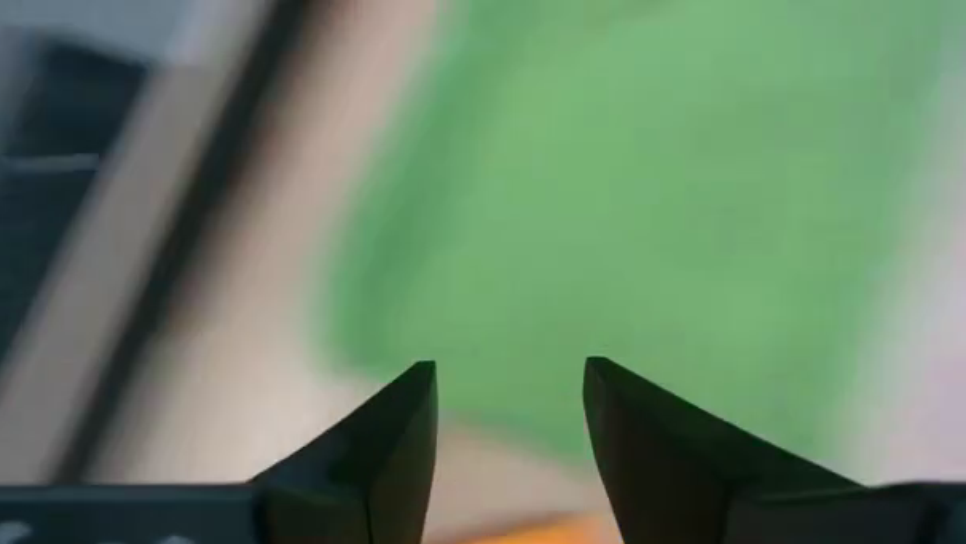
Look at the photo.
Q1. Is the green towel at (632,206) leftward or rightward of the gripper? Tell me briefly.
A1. From what I can see, right.

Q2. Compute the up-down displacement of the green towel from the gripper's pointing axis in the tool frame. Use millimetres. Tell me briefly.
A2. Estimate: 19 mm up.

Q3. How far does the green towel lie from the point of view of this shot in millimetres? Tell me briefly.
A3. Looks like 196 mm.

